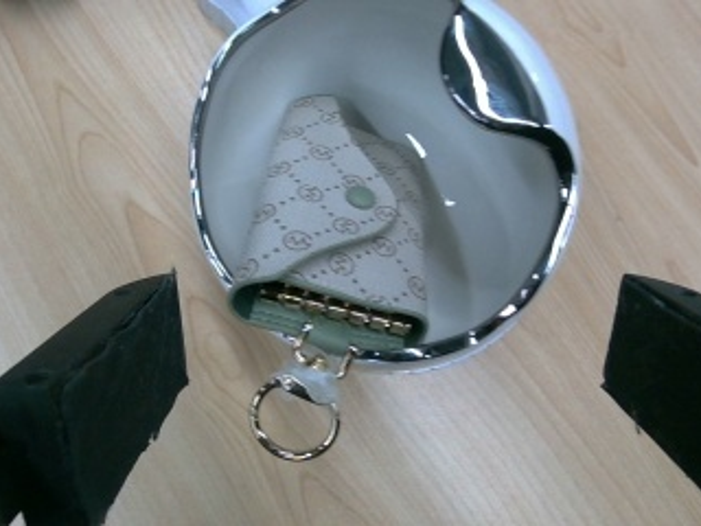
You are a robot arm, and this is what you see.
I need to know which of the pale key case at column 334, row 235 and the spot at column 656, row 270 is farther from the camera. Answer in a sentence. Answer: Checking the pale key case at column 334, row 235 against the spot at column 656, row 270, the farther from the camera turns out to be the spot at column 656, row 270.
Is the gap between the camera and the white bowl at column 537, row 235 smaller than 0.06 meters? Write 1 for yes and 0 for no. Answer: 0
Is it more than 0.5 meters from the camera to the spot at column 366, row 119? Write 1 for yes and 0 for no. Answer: 0
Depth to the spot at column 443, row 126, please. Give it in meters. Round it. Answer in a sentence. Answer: In this image, the depth of the spot at column 443, row 126 is roughly 0.20 meters.
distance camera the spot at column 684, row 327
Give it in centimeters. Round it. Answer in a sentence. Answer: The spot at column 684, row 327 has a depth from the camera of 7 centimeters.
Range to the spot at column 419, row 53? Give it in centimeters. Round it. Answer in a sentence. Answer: From the viewpoint of this photo, the spot at column 419, row 53 is 18 centimeters away.
